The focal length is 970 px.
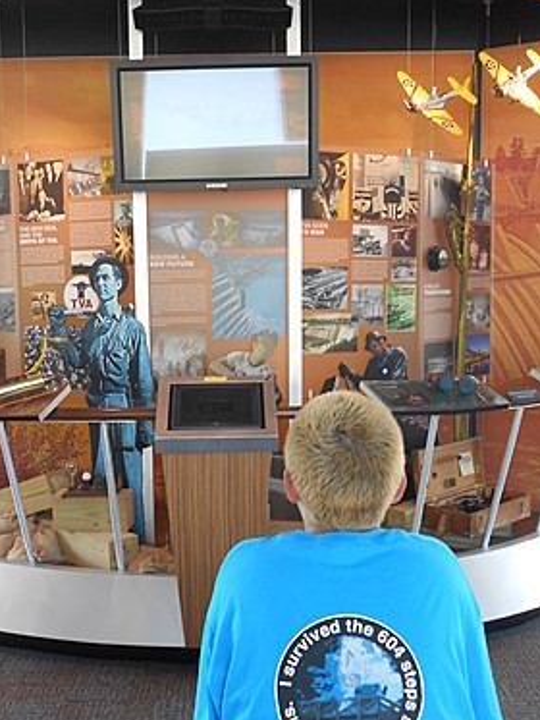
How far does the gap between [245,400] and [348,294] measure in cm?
200

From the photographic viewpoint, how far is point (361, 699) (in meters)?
1.62

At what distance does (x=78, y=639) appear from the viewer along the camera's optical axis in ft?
13.7

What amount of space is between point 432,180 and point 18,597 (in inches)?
137

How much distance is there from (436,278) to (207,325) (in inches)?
67.3

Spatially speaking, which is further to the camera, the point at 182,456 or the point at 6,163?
the point at 6,163

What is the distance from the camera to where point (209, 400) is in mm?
3722

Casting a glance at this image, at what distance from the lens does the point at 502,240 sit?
20.5ft

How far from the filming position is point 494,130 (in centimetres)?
620

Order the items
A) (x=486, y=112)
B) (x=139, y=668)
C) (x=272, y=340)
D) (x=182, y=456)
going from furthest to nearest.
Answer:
(x=486, y=112) > (x=272, y=340) > (x=139, y=668) > (x=182, y=456)

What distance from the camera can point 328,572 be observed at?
167 cm

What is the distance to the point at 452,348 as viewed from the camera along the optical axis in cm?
618

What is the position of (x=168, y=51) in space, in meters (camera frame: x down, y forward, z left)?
(-1.78, 5.59, 0.59)

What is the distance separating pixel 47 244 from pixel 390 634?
4518mm

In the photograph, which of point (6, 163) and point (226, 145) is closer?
point (226, 145)

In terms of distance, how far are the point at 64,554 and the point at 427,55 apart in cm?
367

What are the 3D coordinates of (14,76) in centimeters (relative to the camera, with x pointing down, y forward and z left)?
(-171, 581, 155)

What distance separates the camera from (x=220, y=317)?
5018 mm

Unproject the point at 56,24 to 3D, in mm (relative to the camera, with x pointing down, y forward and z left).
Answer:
(-2009, 5778, 1277)

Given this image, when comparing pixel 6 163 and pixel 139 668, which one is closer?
pixel 139 668

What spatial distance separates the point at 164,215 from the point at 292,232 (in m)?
0.66

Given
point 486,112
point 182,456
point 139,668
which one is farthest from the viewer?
point 486,112

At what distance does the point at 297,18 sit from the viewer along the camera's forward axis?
4753 millimetres
